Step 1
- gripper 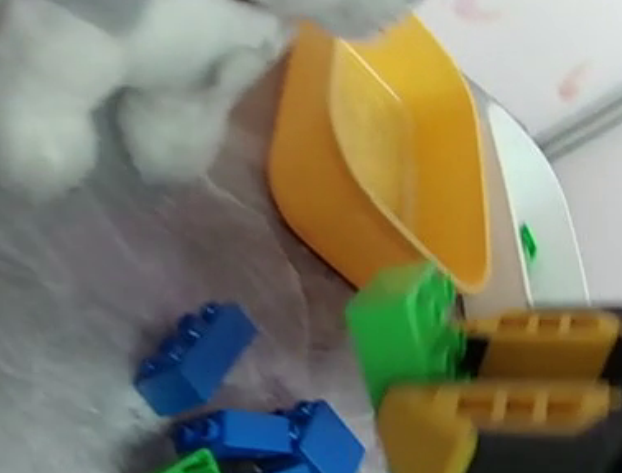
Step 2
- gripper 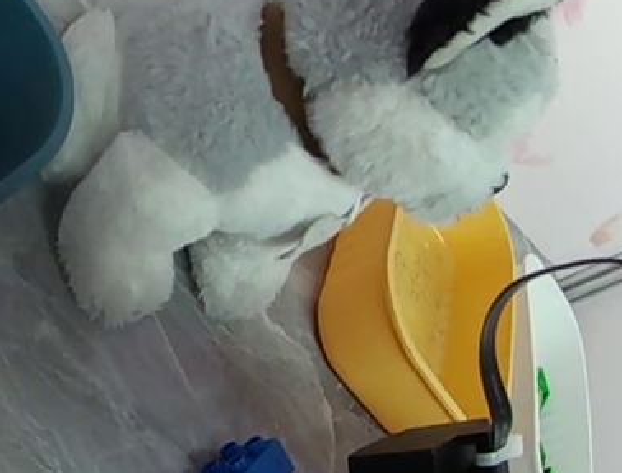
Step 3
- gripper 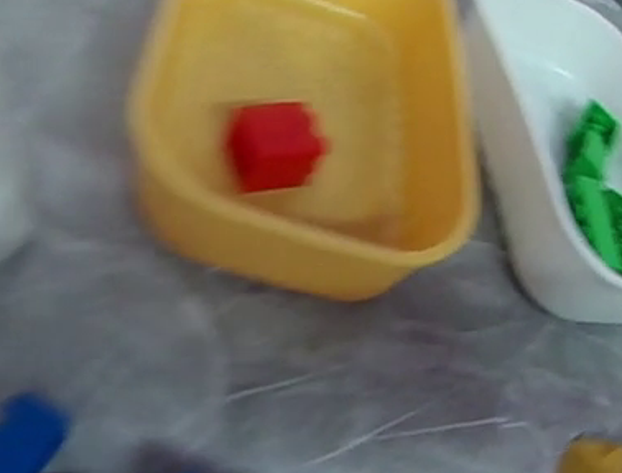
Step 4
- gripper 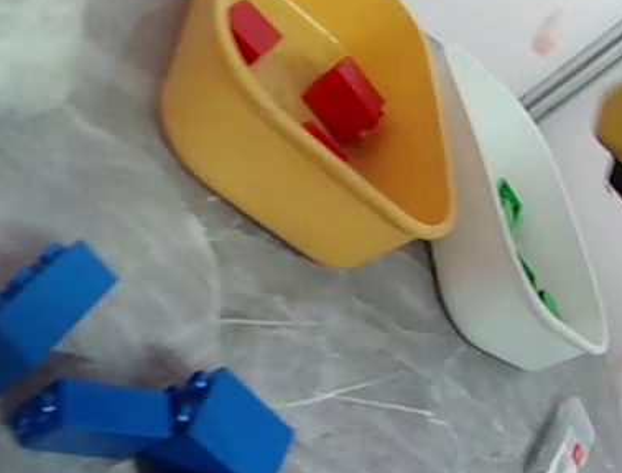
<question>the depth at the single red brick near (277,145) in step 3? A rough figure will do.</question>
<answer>33 cm</answer>
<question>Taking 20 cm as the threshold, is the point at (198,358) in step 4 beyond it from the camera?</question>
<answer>yes</answer>
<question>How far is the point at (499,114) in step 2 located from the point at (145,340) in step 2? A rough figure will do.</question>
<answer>19 cm</answer>
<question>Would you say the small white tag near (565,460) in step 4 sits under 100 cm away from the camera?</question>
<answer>yes</answer>
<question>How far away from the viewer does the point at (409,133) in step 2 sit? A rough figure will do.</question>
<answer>22 cm</answer>
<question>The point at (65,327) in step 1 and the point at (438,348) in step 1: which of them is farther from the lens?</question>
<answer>the point at (65,327) in step 1</answer>
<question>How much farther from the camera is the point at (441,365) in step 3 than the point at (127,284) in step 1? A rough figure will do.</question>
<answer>5 cm</answer>
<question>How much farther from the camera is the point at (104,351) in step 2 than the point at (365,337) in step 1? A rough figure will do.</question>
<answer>11 cm</answer>
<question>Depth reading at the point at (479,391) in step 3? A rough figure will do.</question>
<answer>35 cm</answer>
